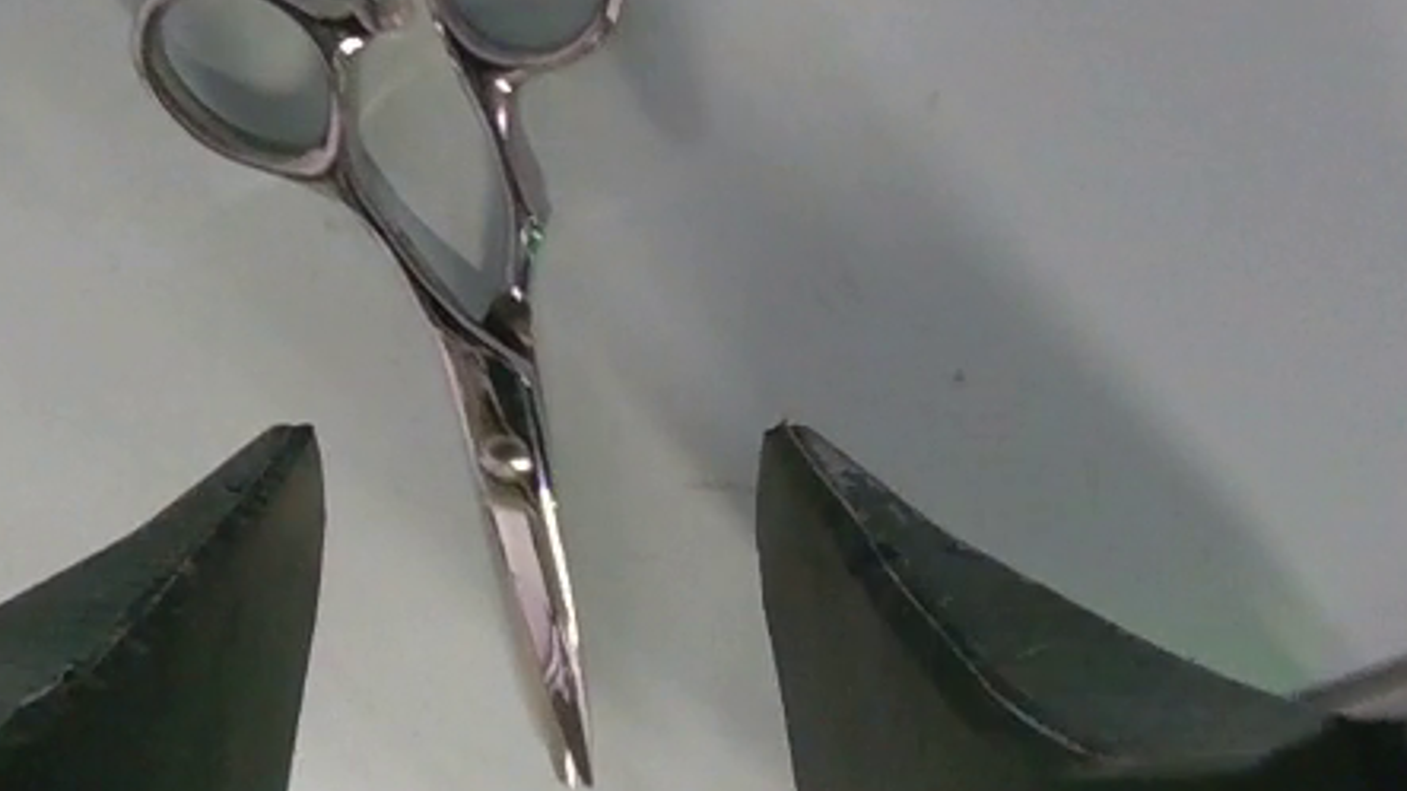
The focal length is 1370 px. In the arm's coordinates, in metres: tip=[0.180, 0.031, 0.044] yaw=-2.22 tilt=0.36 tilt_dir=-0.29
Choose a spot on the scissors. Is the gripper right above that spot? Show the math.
Scissors: at (481, 325)
Where the gripper would land: (575, 292)
Error right in the image: about -0.012 m
Error up in the image: about -0.005 m
Image right, in the arm's axes = (cos(yaw), sin(yaw)) = (cos(-2.22), sin(-2.22)) = (-0.605, -0.797)
Image up, in the arm's axes = (-sin(yaw), cos(yaw)) = (0.797, -0.605)
Move = error right * image right + error up * image up = -0.012 * (-0.605, -0.797) + (-0.005) * (0.797, -0.605) = (0.003, 0.013) m
Target = tip + move = (0.180, 0.031) + (0.003, 0.013) = (0.183, 0.044) m
Length of the move = sqrt(0.003^2 + 0.013^2) = 0.013 m
Lined up (within 0.02 m)? 0.013 < 0.02, so yes
